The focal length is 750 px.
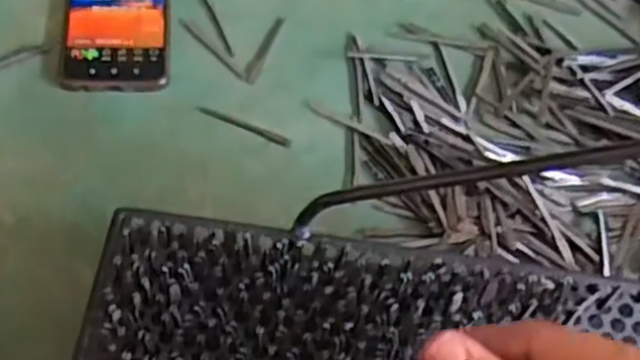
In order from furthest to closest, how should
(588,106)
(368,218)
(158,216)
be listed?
(588,106) > (368,218) > (158,216)

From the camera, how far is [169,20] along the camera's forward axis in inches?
21.67

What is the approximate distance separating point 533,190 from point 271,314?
0.221 meters

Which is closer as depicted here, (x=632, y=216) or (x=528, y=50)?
(x=632, y=216)

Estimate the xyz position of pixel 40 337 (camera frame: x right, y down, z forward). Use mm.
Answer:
(-162, 91, 423)

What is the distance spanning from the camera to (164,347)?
14.14 inches

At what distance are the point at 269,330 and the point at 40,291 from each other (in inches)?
6.33

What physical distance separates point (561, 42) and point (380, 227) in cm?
22.4

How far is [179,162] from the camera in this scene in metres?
0.496

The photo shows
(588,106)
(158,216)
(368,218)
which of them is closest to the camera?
(158,216)

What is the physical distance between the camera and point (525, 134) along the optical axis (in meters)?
0.539

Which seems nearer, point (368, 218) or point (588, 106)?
point (368, 218)

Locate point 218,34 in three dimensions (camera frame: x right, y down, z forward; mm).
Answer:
(-75, -107, 554)

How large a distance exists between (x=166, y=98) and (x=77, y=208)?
102 mm

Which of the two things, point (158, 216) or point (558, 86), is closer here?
point (158, 216)

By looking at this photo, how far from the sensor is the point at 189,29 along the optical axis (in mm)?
551

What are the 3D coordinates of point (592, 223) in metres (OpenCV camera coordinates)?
(0.178, 0.029, 0.511)

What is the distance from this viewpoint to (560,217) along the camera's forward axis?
499 mm

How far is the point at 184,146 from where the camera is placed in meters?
0.503

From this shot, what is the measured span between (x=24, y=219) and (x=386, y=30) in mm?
298

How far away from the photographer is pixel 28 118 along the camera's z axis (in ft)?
1.621

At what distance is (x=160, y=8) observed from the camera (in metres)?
0.553

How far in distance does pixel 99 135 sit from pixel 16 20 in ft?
0.412
